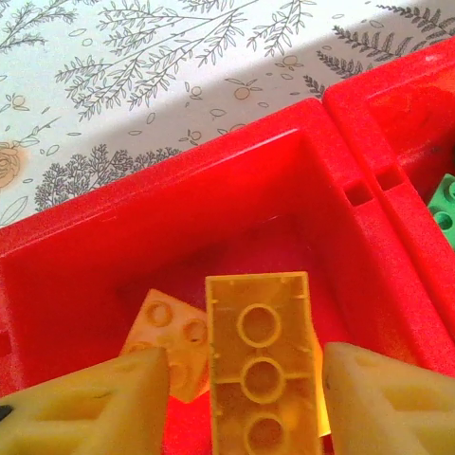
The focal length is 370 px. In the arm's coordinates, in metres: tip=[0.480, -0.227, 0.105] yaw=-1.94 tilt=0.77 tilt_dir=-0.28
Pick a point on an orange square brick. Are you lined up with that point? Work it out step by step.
Orange square brick: at (170, 324)
Where the gripper would land, going straight down: (246, 363)
Gap right in the picture ~ -0.031 m
Gap up in the picture ~ 0.013 m
Picture right, in the arm's axes = (cos(yaw), sin(yaw)) = (cos(-1.94), sin(-1.94)) = (-0.361, -0.933)
Picture up, in the arm's axes = (-sin(yaw), cos(yaw)) = (0.933, -0.361)
Move = gap right * picture right + gap up * picture up = -0.031 * (-0.361, -0.933) + 0.013 * (0.933, -0.361) = (0.023, 0.024) m
Goal = tip + move = (0.480, -0.227) + (0.023, 0.024) = (0.503, -0.203) m
Distance to move = sqrt(0.023**2 + 0.024**2) = 0.033 m
Lined up (within 0.02 m)? 0.033 >= 0.02, so no
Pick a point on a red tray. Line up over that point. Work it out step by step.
Red tray: at (401, 116)
Where the gripper would land, going straight down: (246, 363)
Gap right in the picture ~ 0.056 m
Gap up in the picture ~ 0.082 m
Picture right, in the arm's axes = (cos(yaw), sin(yaw)) = (cos(-1.94), sin(-1.94)) = (-0.361, -0.933)
Picture up, in the arm's axes = (-sin(yaw), cos(yaw)) = (0.933, -0.361)
Move = gap right * picture right + gap up * picture up = 0.056 * (-0.361, -0.933) + 0.082 * (0.933, -0.361) = (0.056, -0.082) m
Goal = tip + move = (0.480, -0.227) + (0.056, -0.082) = (0.536, -0.309) m
Distance to move = sqrt(0.056**2 + (-0.082)**2) = 0.099 m
Lined up before the move (within 0.02 m)? 0.099 >= 0.02, so no
